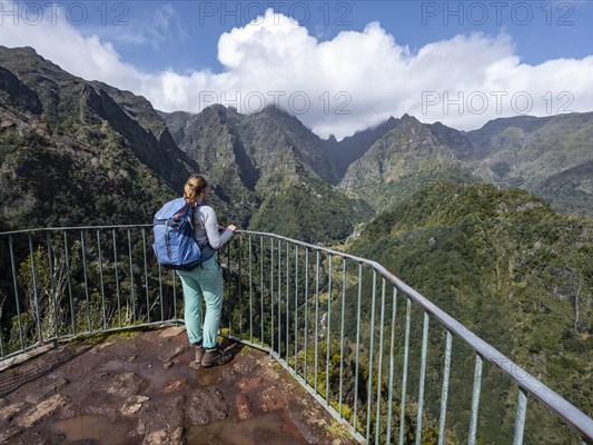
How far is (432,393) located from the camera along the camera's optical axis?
51046 mm

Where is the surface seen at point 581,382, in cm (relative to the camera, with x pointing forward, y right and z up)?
(5182, 4156, -2330)

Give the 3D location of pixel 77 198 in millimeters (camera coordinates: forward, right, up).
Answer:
(49036, -28852, 3144)

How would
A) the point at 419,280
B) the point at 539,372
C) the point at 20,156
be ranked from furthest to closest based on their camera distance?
the point at 419,280, the point at 539,372, the point at 20,156

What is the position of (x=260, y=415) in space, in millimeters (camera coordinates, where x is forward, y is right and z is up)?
(3050, -294, -1610)

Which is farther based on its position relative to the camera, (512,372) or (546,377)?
(546,377)

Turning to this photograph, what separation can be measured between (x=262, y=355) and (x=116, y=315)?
10.8 feet

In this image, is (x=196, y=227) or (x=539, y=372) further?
(x=539, y=372)

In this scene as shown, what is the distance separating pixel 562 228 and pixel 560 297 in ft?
50.6

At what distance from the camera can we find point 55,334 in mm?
4472

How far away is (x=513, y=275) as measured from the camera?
73.0m

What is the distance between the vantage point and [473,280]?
73.7 meters

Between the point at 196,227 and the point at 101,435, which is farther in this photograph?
the point at 196,227

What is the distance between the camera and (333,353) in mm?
6661

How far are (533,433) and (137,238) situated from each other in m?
56.3

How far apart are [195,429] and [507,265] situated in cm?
8509

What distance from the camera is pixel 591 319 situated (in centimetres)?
5898

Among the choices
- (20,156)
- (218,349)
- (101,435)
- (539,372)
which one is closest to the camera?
(101,435)

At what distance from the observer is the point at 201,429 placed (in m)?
2.86

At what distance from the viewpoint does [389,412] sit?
2441 mm

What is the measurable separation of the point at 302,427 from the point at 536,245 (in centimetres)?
8548

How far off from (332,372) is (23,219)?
45.2m

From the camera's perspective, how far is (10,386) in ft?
11.3
